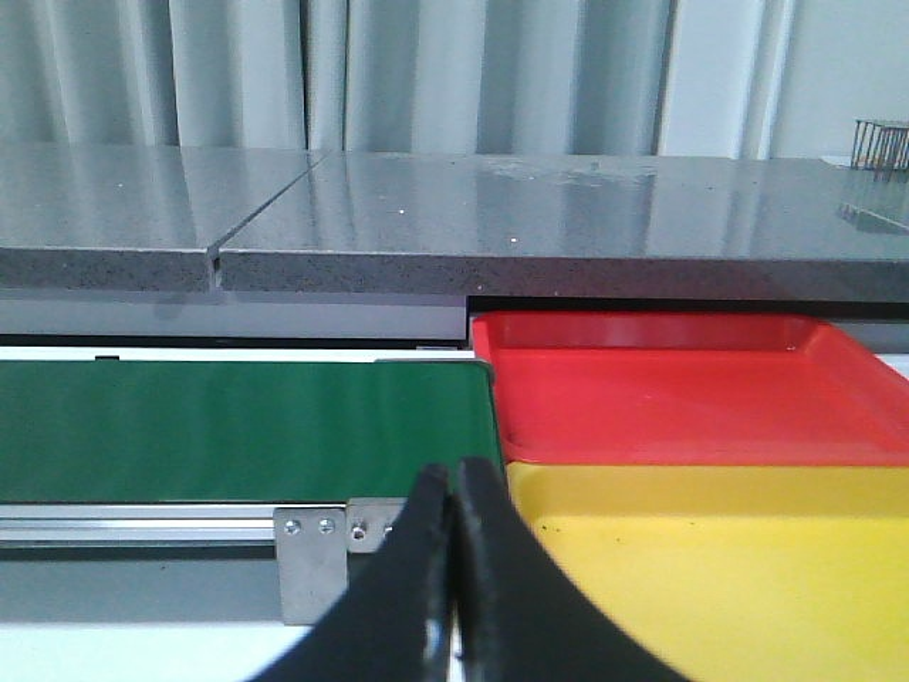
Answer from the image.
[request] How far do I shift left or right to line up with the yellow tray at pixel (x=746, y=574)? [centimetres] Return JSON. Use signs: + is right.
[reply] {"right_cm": 15.4}
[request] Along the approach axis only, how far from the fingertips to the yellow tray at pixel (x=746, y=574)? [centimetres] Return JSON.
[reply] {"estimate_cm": 21.0}
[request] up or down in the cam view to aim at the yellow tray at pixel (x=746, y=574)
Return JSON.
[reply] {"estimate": "down"}
